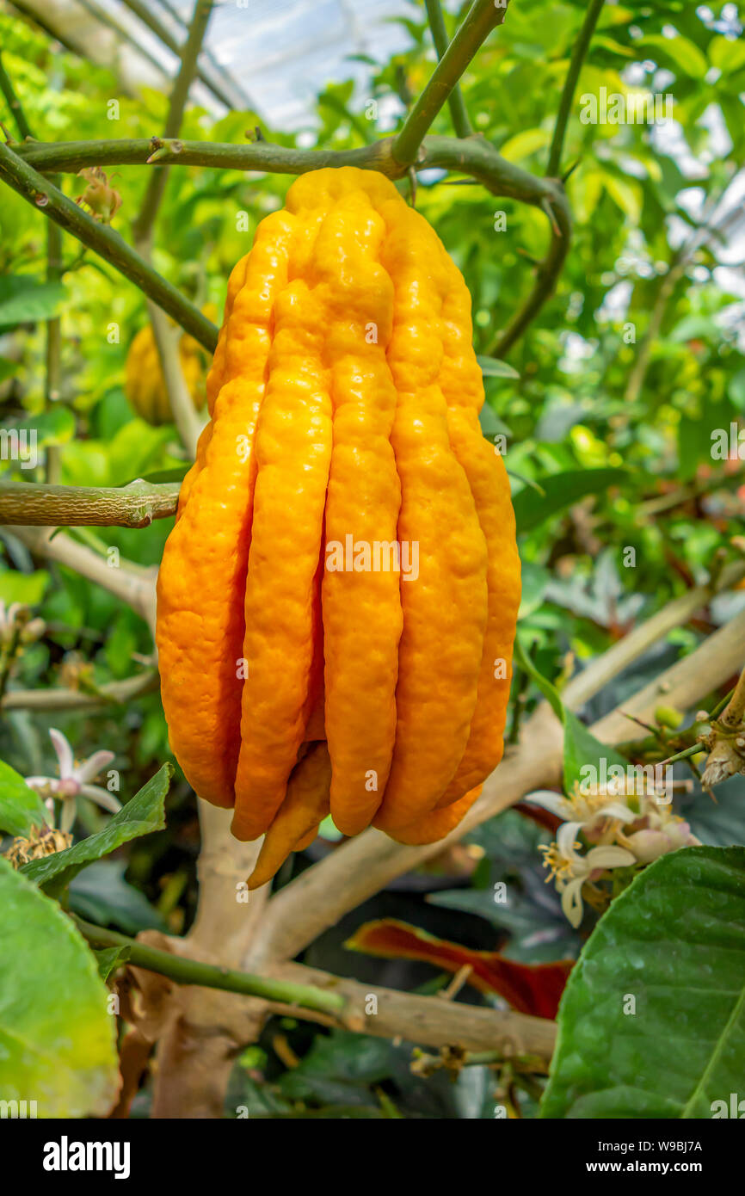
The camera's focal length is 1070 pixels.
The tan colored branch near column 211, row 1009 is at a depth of 0.366 m.
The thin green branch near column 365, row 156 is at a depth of 0.272 m.
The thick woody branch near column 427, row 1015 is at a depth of 0.362 m.
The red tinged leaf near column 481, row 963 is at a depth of 0.403 m.
